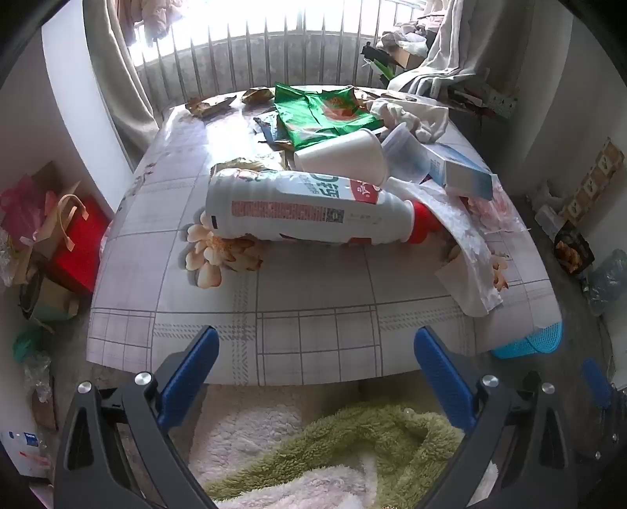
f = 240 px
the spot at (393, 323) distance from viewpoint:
188 millimetres.
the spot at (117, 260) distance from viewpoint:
211 millimetres.
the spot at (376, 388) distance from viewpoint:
181 millimetres.
